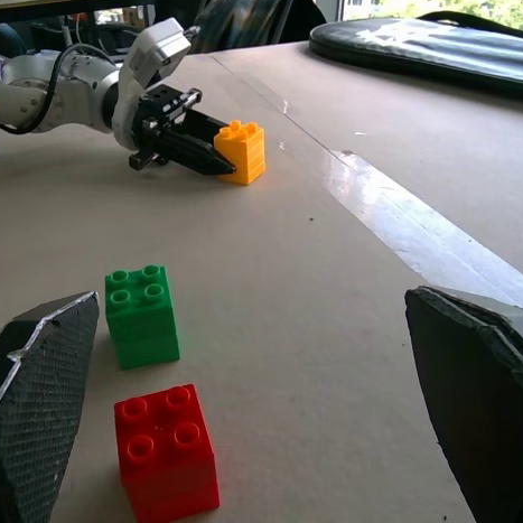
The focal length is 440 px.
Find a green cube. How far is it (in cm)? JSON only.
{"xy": [141, 315], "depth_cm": 20.3}
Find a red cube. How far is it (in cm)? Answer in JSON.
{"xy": [165, 450], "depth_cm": 14.5}
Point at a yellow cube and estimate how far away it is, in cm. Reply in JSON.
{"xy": [242, 150], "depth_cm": 34.8}
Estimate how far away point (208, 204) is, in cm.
33.8
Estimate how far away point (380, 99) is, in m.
0.504
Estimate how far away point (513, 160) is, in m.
0.363
